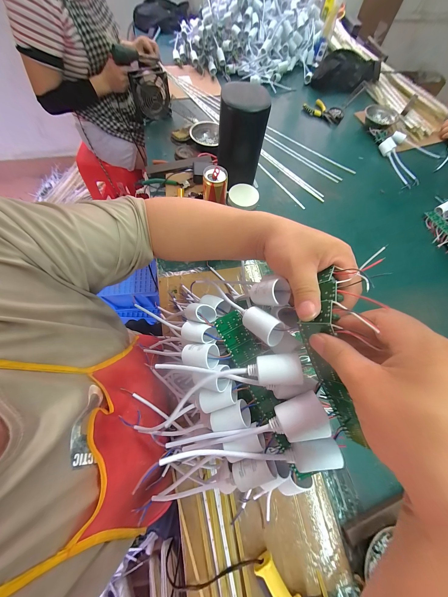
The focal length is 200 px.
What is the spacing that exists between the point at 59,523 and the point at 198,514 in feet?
0.869

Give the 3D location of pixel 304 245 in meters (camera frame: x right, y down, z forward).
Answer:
(0.079, -0.052, 0.196)

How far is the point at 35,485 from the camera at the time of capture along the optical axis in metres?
0.165

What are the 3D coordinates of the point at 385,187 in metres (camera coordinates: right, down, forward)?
(0.539, -0.371, 0.659)

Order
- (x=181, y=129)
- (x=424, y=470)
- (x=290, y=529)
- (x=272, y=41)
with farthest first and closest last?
(x=272, y=41)
(x=181, y=129)
(x=290, y=529)
(x=424, y=470)

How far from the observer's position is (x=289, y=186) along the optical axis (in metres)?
0.670

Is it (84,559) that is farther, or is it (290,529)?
(290,529)

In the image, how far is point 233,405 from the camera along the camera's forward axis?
0.230 m

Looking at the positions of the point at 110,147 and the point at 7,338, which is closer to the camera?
the point at 7,338

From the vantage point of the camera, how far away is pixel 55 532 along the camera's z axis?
0.164m

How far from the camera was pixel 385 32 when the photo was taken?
1186mm

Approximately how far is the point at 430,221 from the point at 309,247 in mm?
701

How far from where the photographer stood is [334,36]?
35.32 inches

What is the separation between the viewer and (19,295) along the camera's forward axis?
0.186 m

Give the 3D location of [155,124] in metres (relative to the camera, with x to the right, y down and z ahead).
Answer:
(-0.249, -0.636, 0.722)

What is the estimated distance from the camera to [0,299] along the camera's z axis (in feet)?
0.569

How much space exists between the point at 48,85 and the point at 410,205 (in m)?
1.276

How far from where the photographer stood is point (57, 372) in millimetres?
205

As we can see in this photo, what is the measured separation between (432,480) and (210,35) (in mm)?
1411

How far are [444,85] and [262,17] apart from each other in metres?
1.529

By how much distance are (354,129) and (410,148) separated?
0.216 metres

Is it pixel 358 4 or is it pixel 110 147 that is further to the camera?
pixel 358 4

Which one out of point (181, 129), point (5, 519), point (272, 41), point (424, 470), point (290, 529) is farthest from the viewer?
point (272, 41)
